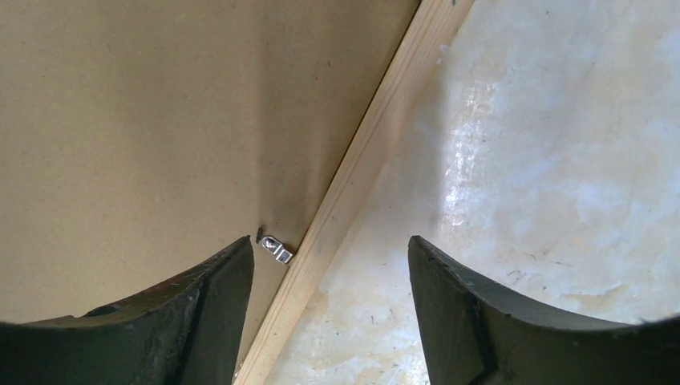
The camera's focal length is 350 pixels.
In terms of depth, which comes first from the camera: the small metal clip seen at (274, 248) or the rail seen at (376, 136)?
Of the small metal clip seen at (274, 248) and the rail seen at (376, 136), the camera is closer to the rail.
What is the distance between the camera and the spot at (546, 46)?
From the viewpoint of this photo, the spot at (546, 46) is 128 mm away.
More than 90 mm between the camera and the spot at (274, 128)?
yes
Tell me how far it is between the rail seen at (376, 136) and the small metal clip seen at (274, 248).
A straight line from the rail seen at (376, 136) to the small metal clip seen at (274, 248) would be 76 mm long.
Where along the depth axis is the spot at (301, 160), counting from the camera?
Relative to the camera, the spot at (301, 160) sits at a depth of 155 mm.
